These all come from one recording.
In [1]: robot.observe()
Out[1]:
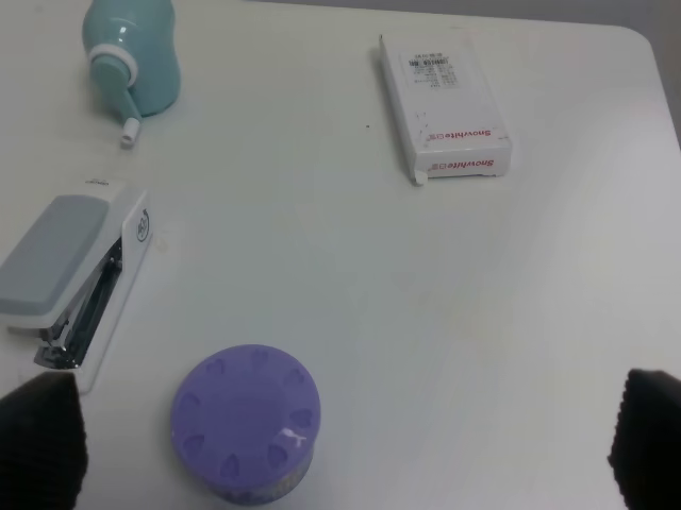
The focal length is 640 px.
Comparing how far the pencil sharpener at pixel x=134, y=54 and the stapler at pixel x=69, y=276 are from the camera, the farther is the pencil sharpener.
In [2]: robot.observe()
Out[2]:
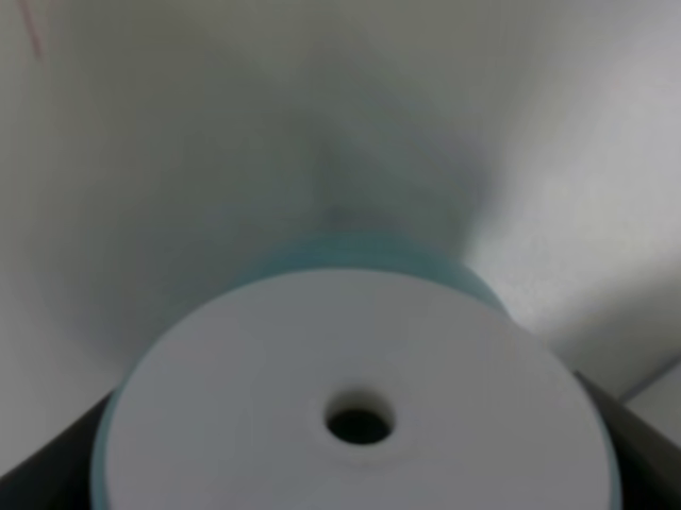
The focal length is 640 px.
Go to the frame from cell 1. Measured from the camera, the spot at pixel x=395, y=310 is 0.426 m away.
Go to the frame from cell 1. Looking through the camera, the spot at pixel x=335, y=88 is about 0.561 m away.
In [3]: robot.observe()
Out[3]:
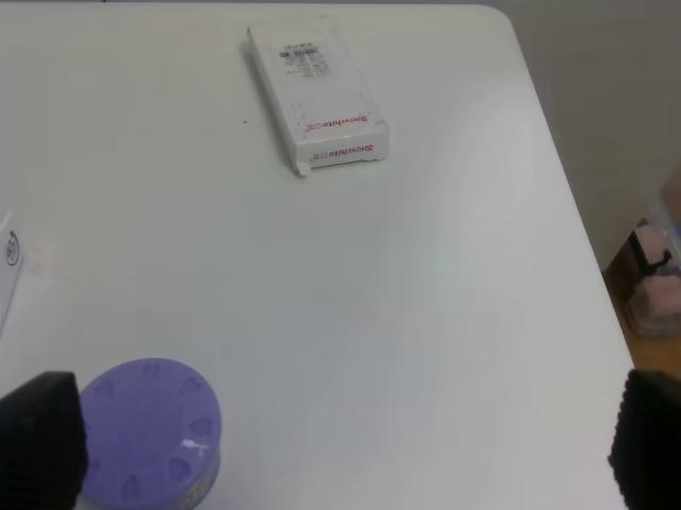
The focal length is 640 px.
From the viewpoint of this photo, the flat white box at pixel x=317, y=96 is 0.505 m away.
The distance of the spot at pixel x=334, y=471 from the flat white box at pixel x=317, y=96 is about 0.287 m.
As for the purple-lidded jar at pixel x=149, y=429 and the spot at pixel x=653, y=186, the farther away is the spot at pixel x=653, y=186.
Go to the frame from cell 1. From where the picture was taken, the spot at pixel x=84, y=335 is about 0.392 m away.
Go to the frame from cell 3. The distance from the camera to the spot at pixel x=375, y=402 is 0.386 m.
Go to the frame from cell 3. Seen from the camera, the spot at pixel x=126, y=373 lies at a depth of 0.330 m.
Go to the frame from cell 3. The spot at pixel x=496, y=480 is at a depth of 0.361 m.
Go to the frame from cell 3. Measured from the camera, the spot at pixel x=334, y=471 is 0.360 m away.
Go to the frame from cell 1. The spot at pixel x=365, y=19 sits 0.619 m from the camera.
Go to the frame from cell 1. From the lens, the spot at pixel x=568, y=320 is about 0.423 m away.
